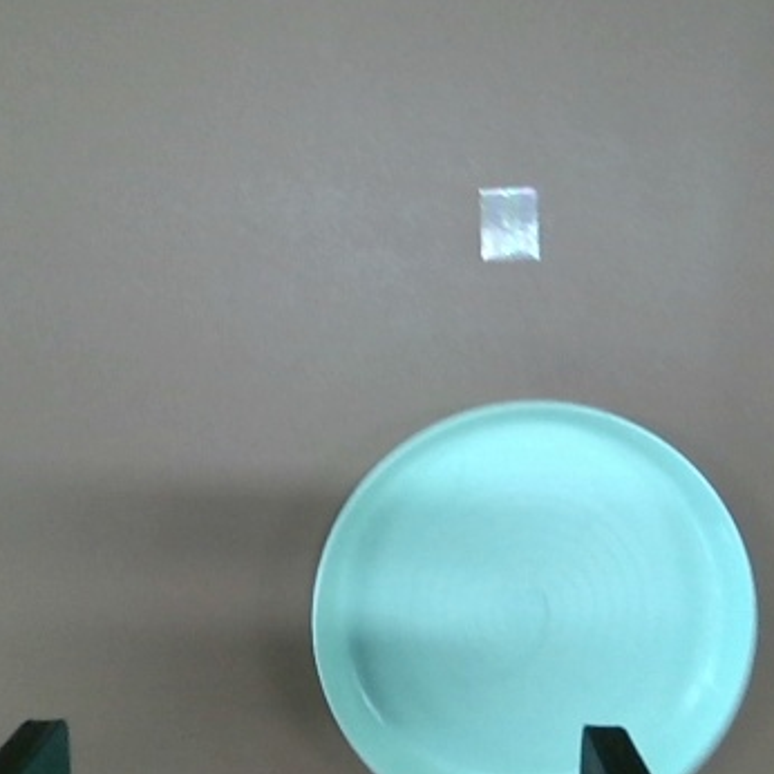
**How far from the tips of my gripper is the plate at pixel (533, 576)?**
22.1 centimeters.

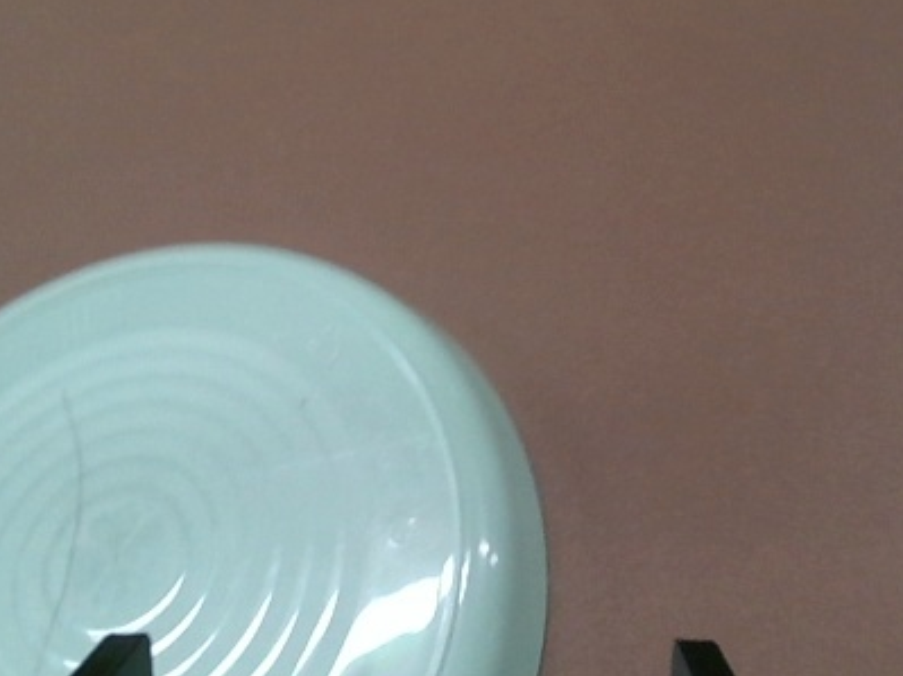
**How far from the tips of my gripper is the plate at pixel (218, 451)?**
6.7 centimeters.

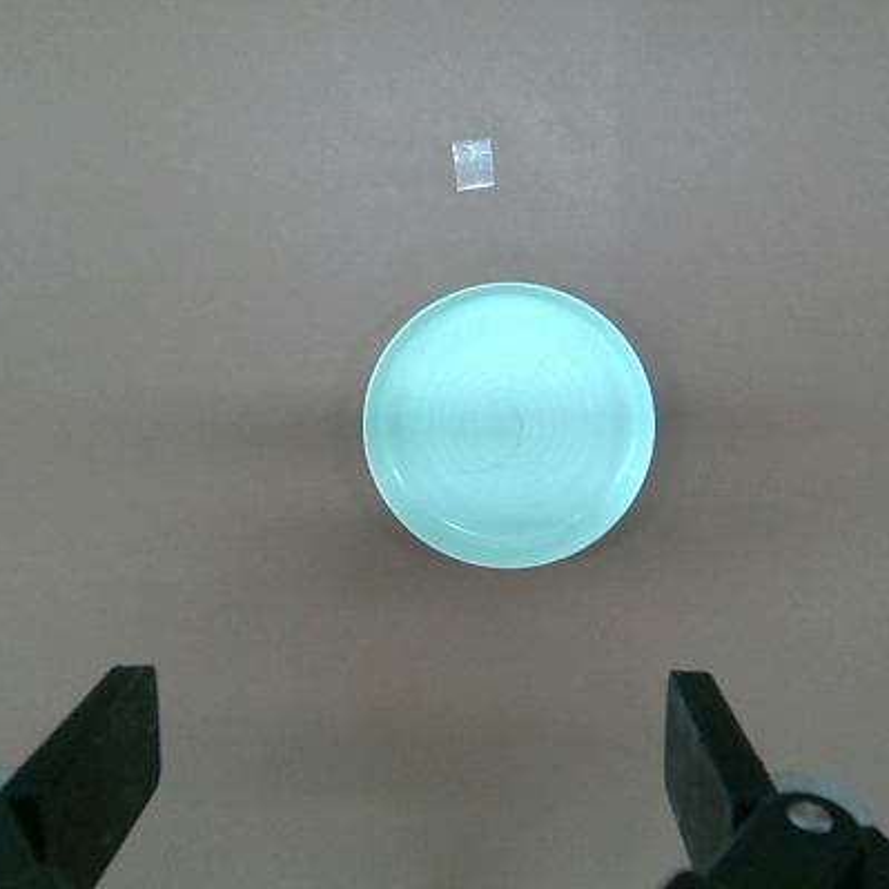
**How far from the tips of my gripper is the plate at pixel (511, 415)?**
39.7 centimeters.

